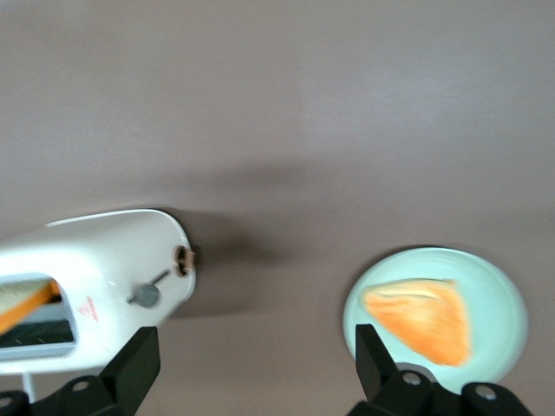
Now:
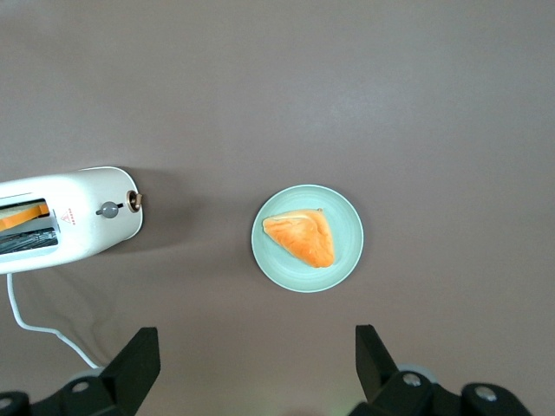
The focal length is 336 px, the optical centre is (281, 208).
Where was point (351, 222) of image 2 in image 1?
[500, 303]
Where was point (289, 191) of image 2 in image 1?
[407, 256]
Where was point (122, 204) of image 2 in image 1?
[166, 271]
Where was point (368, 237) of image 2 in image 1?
[524, 323]
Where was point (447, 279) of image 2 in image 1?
out of view
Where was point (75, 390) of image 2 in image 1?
on the gripper
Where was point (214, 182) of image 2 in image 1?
[293, 233]
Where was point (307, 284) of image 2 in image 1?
hidden
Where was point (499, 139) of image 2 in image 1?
out of view
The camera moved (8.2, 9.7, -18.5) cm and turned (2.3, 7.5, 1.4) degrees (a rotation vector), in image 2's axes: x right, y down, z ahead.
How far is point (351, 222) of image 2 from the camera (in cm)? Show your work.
Match in image 1: (500, 303)
Lens distortion: small
Corrected for the turn = (500, 303) rotated by (-2.3, -7.5, -1.4) degrees = (446, 306)
Disparity in x = 446 - 351 = 95 px
Pixels from centre = 446 - 281 = 165 px
Depth = (focal length * move right - pixels from centre * move ahead) / disparity = (336 * 8.2 - 165 * (-18.5)) / 95 = (2755.2 - (-3052.5)) / 95 = 5807.7 / 95 = 61.1 cm
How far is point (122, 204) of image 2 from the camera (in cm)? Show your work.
Match in image 1: (166, 271)
Lens distortion: small
Corrected for the turn = (166, 271) rotated by (-2.3, -7.5, -1.4) degrees = (115, 293)
Disparity in y = 293 - 204 = 89 px
Pixels from centre = 293 - 208 = 85 px
Depth = (focal length * move down - pixels from centre * move ahead) / disparity = (336 * 9.7 - 85 * (-18.5)) / 89 = (3259.2 - (-1572.5)) / 89 = 4831.7 / 89 = 54.3 cm
